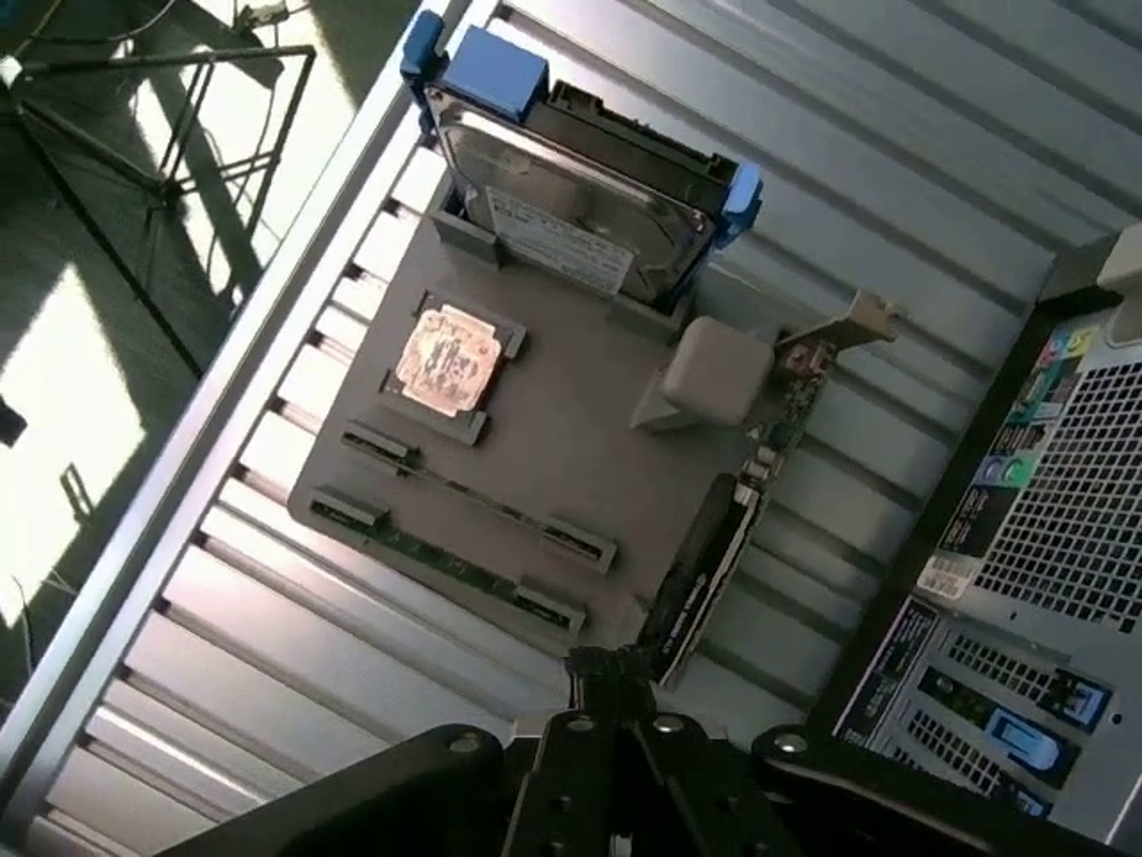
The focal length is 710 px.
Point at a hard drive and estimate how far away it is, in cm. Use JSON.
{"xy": [589, 195], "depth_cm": 22.8}
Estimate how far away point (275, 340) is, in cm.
36.5
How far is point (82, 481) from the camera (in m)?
1.17
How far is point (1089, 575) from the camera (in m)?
0.25
